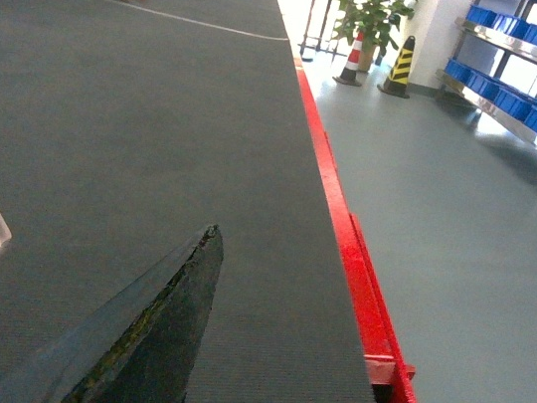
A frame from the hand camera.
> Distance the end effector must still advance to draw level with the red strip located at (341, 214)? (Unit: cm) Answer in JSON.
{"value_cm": 36.5}
